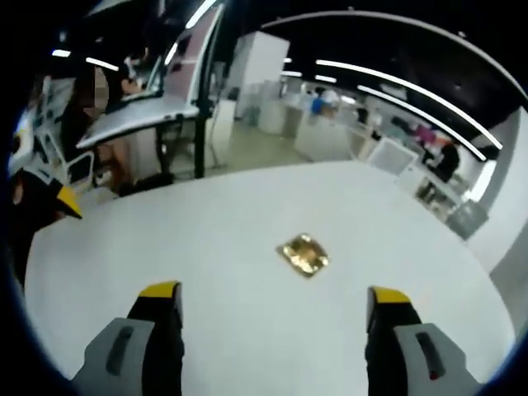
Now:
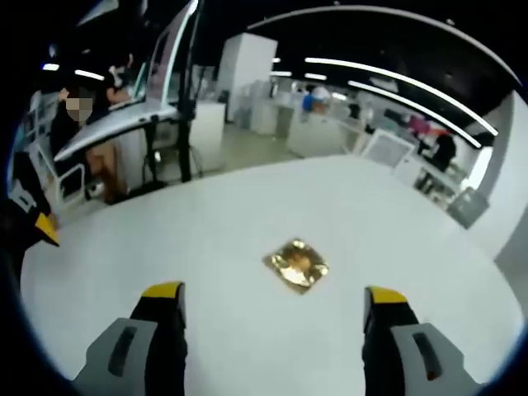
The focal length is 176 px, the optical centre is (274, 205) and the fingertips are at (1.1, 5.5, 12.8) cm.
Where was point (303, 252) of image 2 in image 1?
[309, 244]
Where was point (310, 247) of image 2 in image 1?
[315, 241]
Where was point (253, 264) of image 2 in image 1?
[265, 253]
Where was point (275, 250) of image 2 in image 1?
[286, 242]
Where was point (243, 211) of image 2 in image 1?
[258, 207]
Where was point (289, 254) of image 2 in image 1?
[298, 246]
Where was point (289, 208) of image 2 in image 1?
[299, 207]
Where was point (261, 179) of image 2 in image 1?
[273, 179]
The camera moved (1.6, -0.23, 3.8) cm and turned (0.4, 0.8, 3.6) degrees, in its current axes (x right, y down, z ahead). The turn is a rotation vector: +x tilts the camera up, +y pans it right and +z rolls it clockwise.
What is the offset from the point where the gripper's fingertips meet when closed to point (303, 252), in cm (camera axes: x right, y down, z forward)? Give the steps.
In image 1: (309, 244)
Lens distortion: small
With the camera's turn undone = (309, 244) rotated by (-0.4, -0.8, -3.6) degrees = (309, 243)
Shift in y = 243 − 252 = -9 px, too small to triangulate
Estimated depth ≈ 21.9 cm
Right of the camera ≈ 3.7 cm
Down from the camera ≈ 6.0 cm
Offset = (right, down, depth) − fingertips = (3.7, 6.0, 21.9) − (1.1, 5.5, 12.8) = (2.6, 0.5, 9.1) cm
Between the fingers? no
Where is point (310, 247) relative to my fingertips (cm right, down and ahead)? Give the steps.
In image 1: (315, 241)
Lens distortion: small
With the camera's turn undone = (315, 241) rotated by (-0.4, -0.8, -3.6) degrees = (315, 240)
Shift in y = 240 − 247 = -7 px, too small to triangulate
Estimated depth ≈ 22.6 cm
Right of the camera ≈ 4.9 cm
Down from the camera ≈ 5.6 cm
Offset = (right, down, depth) − fingertips = (4.9, 5.6, 22.6) − (1.1, 5.5, 12.8) = (3.8, 0.1, 9.8) cm
Between the fingers? no
